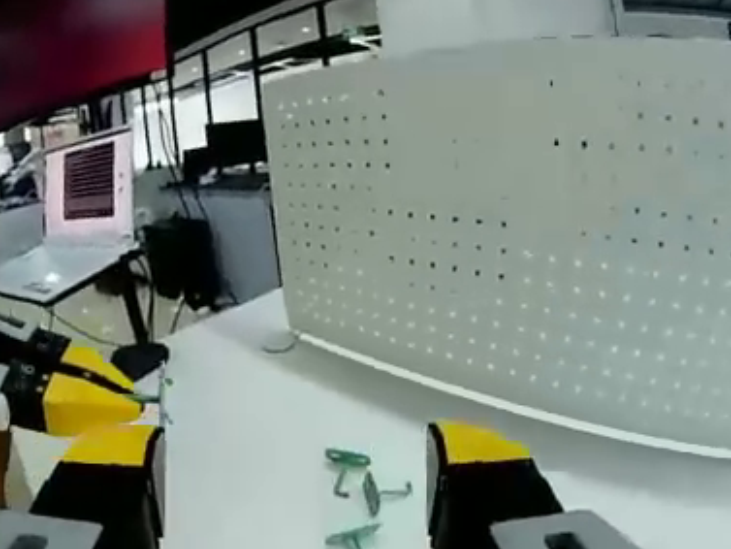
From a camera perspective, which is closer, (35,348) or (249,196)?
(35,348)

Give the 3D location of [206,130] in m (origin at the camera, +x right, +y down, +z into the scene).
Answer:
(-1.154, -1.057, 2.725)

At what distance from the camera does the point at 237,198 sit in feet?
7.714

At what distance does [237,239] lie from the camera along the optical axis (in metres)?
2.452

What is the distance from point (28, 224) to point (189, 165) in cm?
193.6

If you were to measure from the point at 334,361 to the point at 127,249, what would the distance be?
46.5cm

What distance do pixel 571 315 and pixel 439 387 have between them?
0.607ft

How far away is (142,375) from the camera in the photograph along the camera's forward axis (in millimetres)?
493

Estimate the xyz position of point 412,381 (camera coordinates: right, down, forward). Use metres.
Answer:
(0.060, 0.132, 0.496)

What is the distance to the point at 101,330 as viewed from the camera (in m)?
2.178

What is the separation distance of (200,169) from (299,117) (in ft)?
8.455

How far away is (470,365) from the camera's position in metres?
0.444

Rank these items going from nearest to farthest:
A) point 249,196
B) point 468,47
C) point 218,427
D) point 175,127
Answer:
point 468,47, point 218,427, point 249,196, point 175,127

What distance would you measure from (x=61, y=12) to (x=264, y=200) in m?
1.773

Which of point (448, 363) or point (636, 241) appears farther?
point (448, 363)

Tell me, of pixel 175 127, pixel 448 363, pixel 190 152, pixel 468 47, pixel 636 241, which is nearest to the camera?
pixel 636 241

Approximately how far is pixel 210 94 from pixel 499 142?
510.0 cm

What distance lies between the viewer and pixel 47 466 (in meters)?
0.307

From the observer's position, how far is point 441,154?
1.266ft

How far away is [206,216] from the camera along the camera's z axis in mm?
2520

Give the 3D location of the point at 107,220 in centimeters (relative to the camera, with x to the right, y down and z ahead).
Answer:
(-52.3, -10.5, 71.3)

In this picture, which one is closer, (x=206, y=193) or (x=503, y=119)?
(x=503, y=119)

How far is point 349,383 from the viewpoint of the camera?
0.500 m
